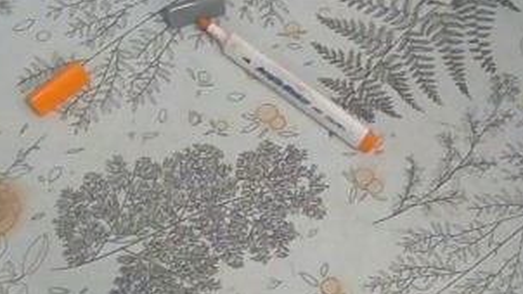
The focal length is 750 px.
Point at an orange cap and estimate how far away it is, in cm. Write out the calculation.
Location: (68, 80)
Endpoints: (32, 107), (83, 69)
Apparent span = √((83 - 32)² + (107 - 69)²) = 64 px
Actual span ≈ 3.1 cm
Distance from the camera = focal length × actual span / apparent span = 750 × 3.1 / 64 = 36.3 cm
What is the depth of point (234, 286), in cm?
35.9
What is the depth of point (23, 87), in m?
0.365
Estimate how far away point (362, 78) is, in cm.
40.1
